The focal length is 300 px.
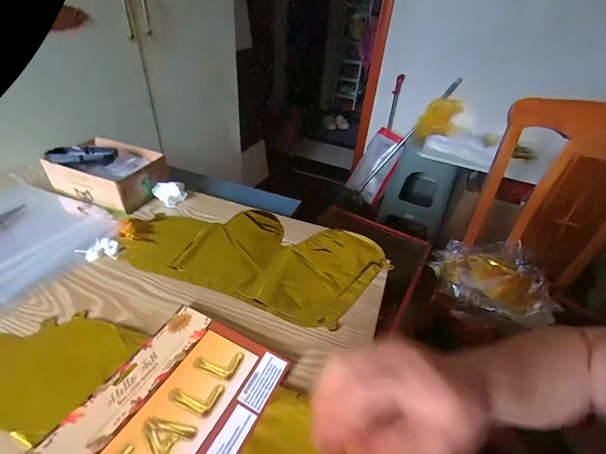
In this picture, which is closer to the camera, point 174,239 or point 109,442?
point 109,442

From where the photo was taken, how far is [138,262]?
1.550 feet

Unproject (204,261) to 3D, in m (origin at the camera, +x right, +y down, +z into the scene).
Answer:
(-0.156, 0.055, 0.482)

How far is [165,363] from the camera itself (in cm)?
34.1

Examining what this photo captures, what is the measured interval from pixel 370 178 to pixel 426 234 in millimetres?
549

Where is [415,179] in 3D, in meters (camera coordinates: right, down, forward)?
(0.658, -0.282, 1.790)

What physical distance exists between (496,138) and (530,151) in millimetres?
209

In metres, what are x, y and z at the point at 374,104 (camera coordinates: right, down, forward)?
(0.497, -0.855, 2.120)

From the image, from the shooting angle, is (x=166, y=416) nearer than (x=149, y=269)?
Yes

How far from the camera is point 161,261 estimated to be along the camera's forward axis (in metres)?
0.477

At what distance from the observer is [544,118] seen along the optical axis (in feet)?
2.479

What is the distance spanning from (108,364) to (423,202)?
73.78 inches

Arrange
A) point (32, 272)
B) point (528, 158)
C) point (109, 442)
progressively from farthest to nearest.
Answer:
point (528, 158)
point (32, 272)
point (109, 442)

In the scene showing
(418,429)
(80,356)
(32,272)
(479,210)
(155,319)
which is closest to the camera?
(418,429)

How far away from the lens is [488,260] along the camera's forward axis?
0.865 m

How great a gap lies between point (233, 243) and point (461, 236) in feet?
6.432

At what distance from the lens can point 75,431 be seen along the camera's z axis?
28.6cm

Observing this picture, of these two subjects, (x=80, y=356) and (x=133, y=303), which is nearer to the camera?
(x=80, y=356)

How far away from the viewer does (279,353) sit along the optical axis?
36.1 cm

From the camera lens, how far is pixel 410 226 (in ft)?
6.859

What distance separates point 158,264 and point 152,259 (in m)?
0.016

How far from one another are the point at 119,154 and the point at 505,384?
0.727 meters

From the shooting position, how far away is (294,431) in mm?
294
